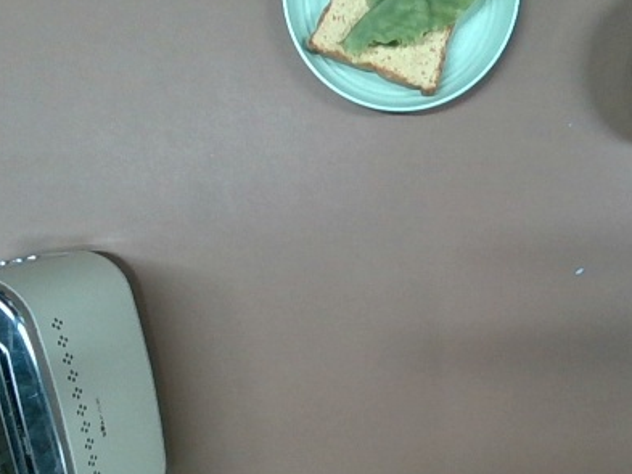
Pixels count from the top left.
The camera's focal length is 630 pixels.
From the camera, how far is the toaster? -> Roughly 0.436 meters from the viewpoint.
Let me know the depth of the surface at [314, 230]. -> I'd estimate 0.578 meters.
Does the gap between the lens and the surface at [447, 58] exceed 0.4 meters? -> yes
